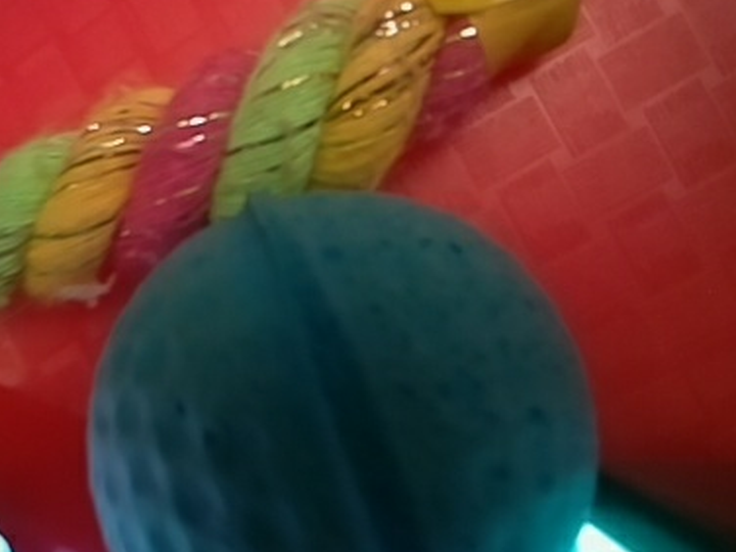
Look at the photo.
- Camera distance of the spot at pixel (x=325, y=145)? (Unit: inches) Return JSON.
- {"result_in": 2.5}
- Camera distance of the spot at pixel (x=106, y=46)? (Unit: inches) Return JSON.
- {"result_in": 3.0}
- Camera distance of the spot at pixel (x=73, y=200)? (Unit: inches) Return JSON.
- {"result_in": 2.4}
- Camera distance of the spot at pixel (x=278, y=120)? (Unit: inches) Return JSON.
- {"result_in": 2.4}
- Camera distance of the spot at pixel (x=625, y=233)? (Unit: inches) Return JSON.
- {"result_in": 3.1}
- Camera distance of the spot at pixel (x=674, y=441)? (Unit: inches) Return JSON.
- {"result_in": 3.1}
